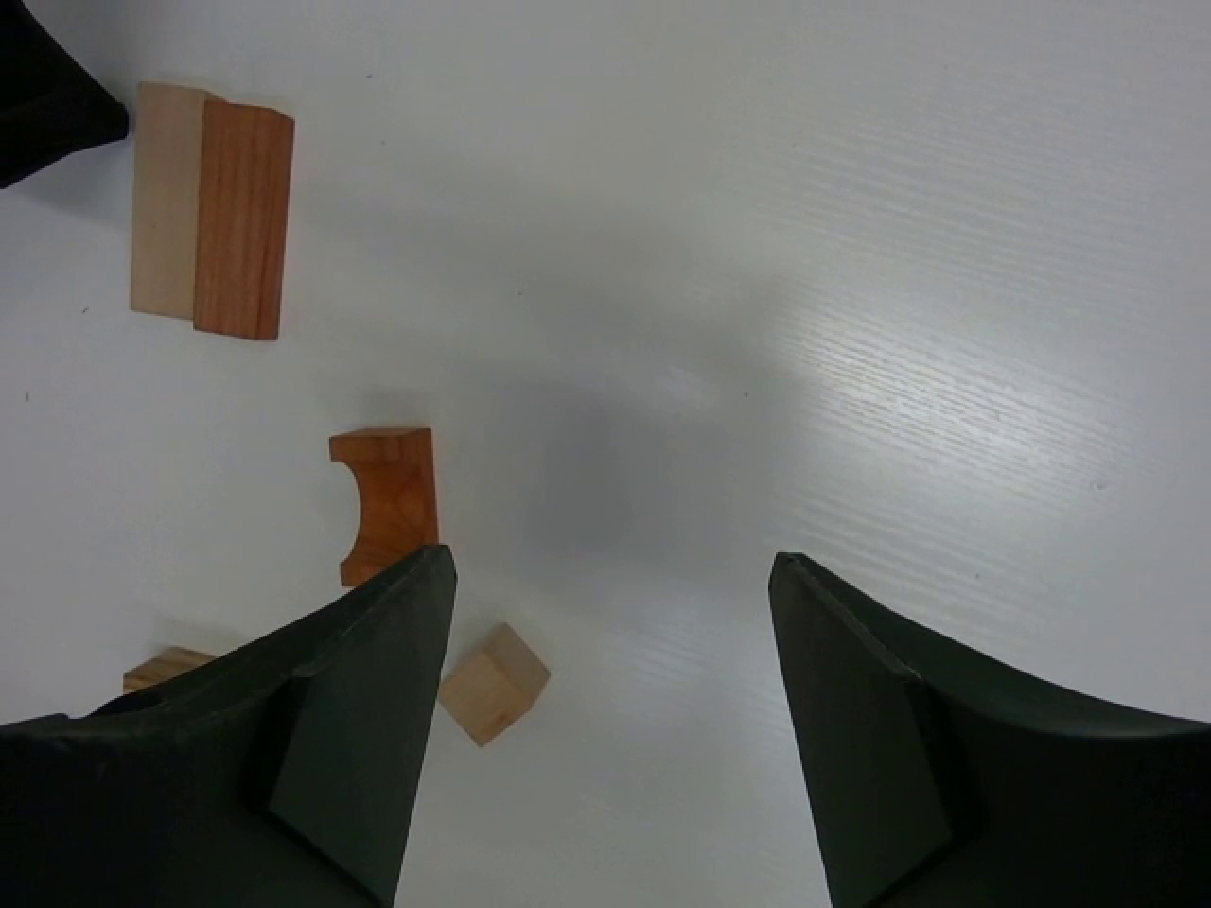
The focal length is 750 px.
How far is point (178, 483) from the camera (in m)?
0.328
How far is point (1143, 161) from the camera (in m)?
0.248
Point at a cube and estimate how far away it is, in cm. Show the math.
Position in the image: (494, 683)
Edge pixels: (456, 719), (532, 651)
Size in pixels = sqrt((532 - 456)**2 + (719 - 651)**2) = 102 px
Actual size ~ 4.0 cm
Depth = focal length * actual size / size in pixels = 750 * 4.0 / 102 = 29.4 cm
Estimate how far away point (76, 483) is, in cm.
33.7
